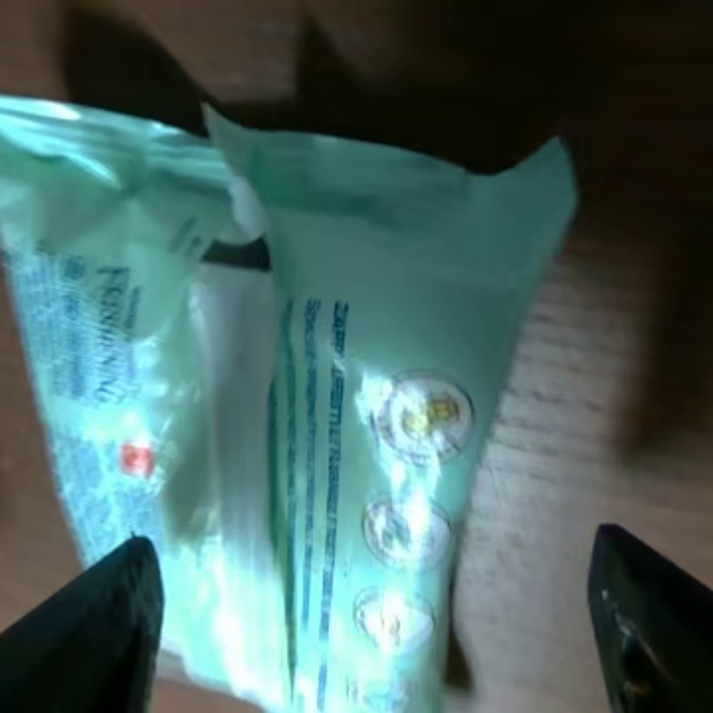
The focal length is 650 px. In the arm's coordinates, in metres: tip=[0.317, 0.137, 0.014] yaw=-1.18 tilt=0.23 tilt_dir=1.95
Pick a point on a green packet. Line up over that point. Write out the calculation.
Green packet: pixel (145, 319)
Where the gripper would land: (363, 583)
Error right in the picture ≈ -0.029 m
Error up in the picture ≈ 0.040 m
Picture right, in the arm's axes = (cos(yaw), sin(yaw)) = (cos(-1.18), sin(-1.18)) = (0.381, -0.925)
Picture up, in the arm's axes = (-sin(yaw), cos(yaw)) = (0.925, 0.381)
Move = error right × picture right + error up × picture up = -0.029 × (0.381, -0.925) + 0.040 × (0.925, 0.381) = (0.026, 0.042) m
New position = tip + move = (0.317, 0.137) + (0.026, 0.042) = (0.343, 0.179) m
Length of the move = √(0.026² + 0.042²) = 0.049 m
Lined up to begin with (within 0.02 m)? 0.049 ≥ 0.02, so no
